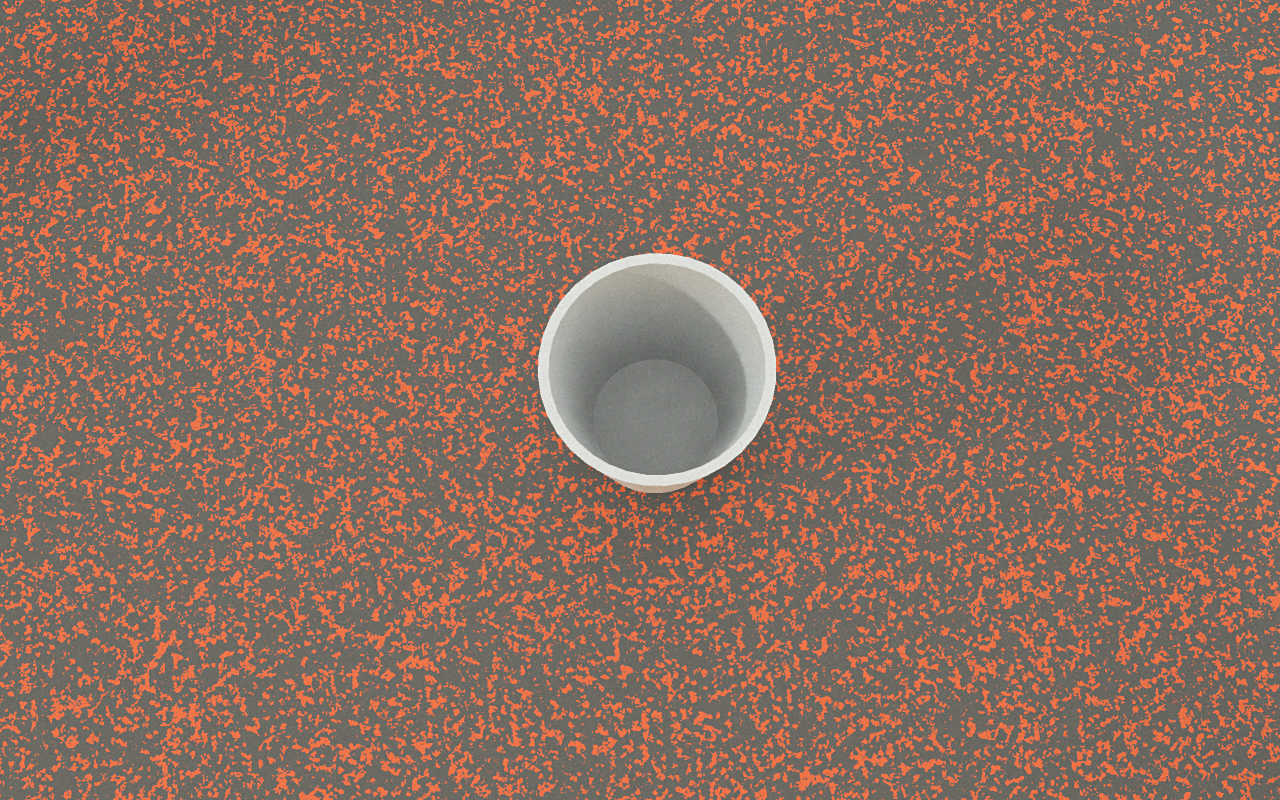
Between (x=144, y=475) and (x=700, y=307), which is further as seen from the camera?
(x=144, y=475)

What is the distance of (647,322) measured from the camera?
1.662 ft

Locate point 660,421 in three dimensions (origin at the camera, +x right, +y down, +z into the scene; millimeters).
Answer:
(7, 7, 533)

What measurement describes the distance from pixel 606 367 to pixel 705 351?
0.034 m

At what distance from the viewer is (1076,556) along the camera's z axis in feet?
1.733

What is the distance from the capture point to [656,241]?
0.550 meters

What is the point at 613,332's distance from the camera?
505 millimetres

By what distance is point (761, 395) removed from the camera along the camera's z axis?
1.504ft

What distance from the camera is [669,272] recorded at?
0.470 meters

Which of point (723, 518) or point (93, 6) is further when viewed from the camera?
point (93, 6)

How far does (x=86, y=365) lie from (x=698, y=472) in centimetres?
22.2

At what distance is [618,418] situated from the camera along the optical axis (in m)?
0.534

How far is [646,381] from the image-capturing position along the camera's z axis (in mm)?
536

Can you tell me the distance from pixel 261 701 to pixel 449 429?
0.106 meters

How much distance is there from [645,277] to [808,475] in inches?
3.96

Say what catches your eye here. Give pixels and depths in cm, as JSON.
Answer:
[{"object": "cup", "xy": [657, 370], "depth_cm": 53.7}]

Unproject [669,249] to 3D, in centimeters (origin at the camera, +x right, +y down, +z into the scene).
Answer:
(1.0, -5.1, 55.0)
